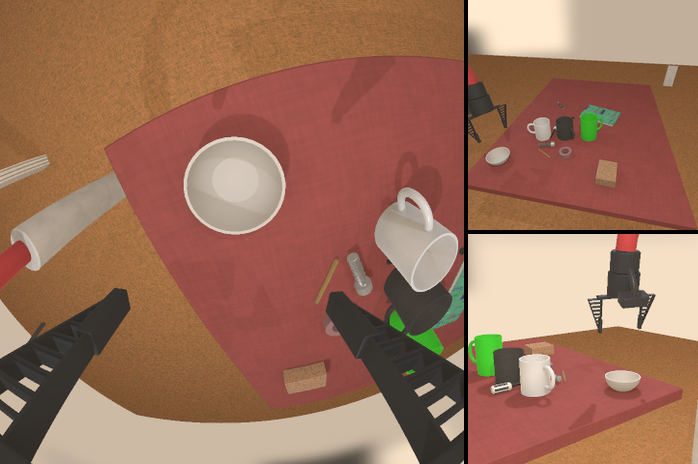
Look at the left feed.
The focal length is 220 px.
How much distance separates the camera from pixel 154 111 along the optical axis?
94.1 centimetres

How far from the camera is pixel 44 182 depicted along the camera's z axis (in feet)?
3.693

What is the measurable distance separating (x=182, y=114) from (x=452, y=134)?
0.344 metres

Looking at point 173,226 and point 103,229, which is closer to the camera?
point 173,226

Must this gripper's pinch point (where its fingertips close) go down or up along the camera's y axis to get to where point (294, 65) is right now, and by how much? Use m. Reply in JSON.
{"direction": "up", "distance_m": 0.832}

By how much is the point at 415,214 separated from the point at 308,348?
30.0 centimetres

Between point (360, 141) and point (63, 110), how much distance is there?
1513 mm

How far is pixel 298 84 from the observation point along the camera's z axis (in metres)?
0.170

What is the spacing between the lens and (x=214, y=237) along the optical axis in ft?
0.825

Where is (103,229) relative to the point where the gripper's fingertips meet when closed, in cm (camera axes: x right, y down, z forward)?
(-84.6, -5.0, 118.0)

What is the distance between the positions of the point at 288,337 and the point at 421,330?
0.225 m

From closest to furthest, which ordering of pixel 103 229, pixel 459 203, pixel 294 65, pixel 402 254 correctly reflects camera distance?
pixel 402 254, pixel 459 203, pixel 294 65, pixel 103 229

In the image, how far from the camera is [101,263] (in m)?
1.414

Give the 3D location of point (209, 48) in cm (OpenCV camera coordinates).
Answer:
(-10.7, -87.8, 78.5)

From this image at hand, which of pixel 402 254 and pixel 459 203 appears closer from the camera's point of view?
pixel 402 254

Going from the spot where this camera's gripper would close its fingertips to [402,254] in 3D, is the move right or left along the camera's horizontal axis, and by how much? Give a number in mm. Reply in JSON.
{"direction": "right", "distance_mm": 179}

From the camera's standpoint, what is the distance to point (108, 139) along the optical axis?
3.303ft

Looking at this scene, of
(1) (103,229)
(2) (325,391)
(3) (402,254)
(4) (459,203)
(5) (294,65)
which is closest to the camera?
(3) (402,254)

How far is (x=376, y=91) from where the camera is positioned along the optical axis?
0.528 ft

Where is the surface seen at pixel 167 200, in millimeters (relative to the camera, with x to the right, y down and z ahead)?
(-71, -35, 233)

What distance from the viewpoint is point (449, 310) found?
11.95 inches

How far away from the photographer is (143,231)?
1.267 meters

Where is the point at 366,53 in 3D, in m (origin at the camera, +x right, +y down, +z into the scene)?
(0.707, -0.930, 0.712)

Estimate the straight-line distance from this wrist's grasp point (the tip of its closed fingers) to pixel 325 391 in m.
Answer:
0.626

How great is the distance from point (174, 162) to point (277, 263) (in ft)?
0.552

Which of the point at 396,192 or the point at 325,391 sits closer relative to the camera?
the point at 396,192

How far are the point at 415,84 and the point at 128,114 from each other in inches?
46.63
